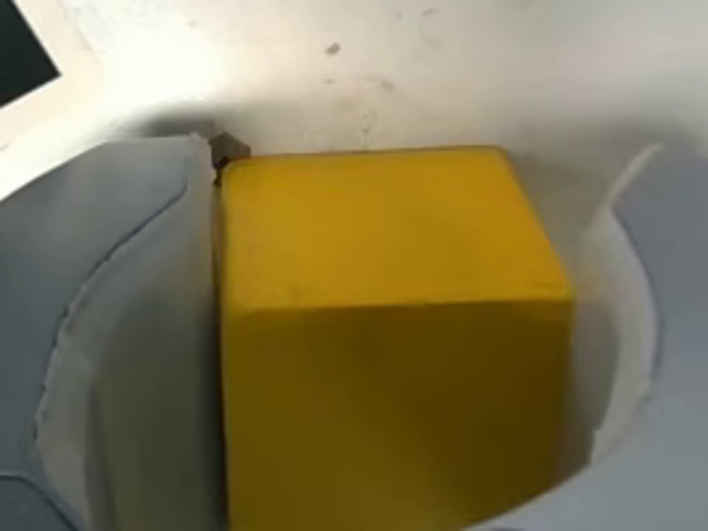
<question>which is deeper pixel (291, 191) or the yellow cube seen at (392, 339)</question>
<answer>When pixel (291, 191) and the yellow cube seen at (392, 339) are compared by camera distance, the farther is pixel (291, 191).</answer>
